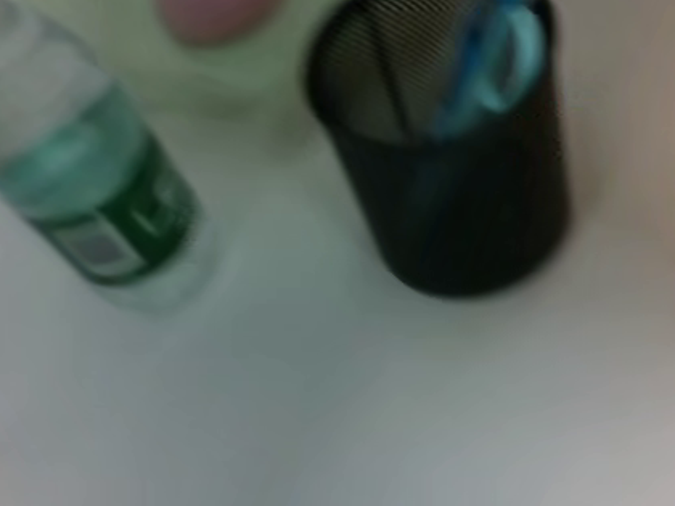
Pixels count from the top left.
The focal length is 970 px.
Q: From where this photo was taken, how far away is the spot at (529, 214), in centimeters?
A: 35.1
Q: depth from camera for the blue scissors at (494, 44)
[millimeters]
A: 322
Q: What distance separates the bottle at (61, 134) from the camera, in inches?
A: 12.9
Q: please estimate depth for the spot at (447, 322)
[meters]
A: 0.375
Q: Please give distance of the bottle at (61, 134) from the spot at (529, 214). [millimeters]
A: 166
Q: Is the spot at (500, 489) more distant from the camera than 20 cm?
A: Yes.
